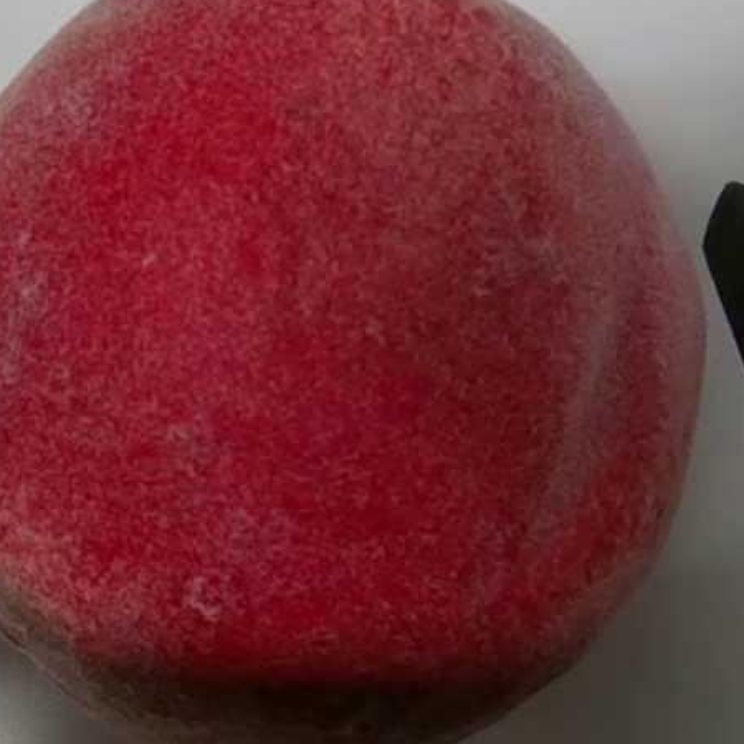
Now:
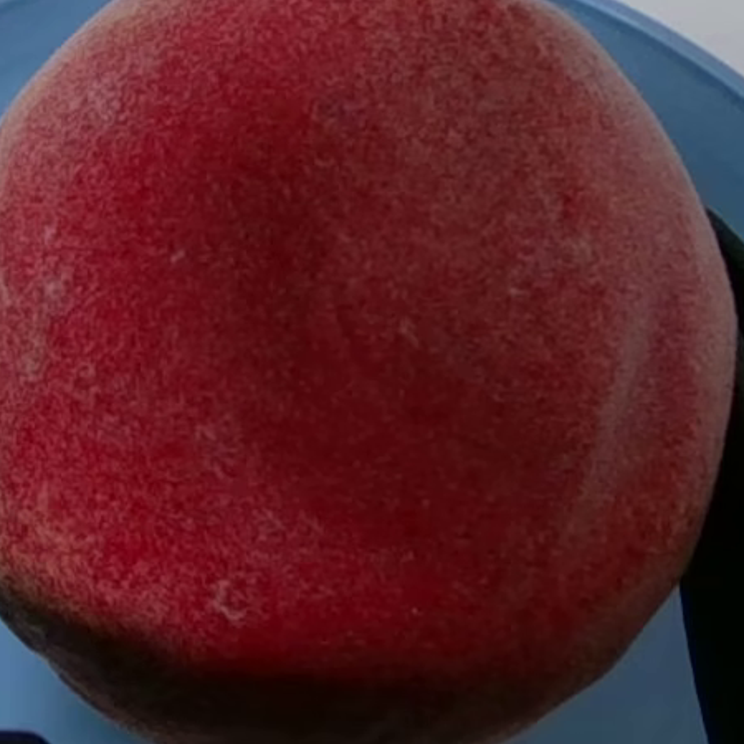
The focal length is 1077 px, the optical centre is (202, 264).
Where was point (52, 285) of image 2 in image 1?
moved
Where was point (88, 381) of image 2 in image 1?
moved
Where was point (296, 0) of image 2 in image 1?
moved
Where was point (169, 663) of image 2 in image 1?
on the gripper
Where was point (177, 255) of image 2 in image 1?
moved
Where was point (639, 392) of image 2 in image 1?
on the gripper
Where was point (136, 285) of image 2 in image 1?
moved
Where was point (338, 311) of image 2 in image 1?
moved
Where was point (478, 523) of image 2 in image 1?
on the gripper
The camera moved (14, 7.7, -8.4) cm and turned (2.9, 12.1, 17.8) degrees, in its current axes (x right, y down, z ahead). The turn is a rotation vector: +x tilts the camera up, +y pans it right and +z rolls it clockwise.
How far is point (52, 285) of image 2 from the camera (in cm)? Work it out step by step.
Same point in image 1: it moved, so can't triangulate
Estimated depth ≈ 7.6 cm
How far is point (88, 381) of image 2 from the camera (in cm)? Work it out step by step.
Same point in image 1: it moved, so can't triangulate
Estimated depth ≈ 7.4 cm
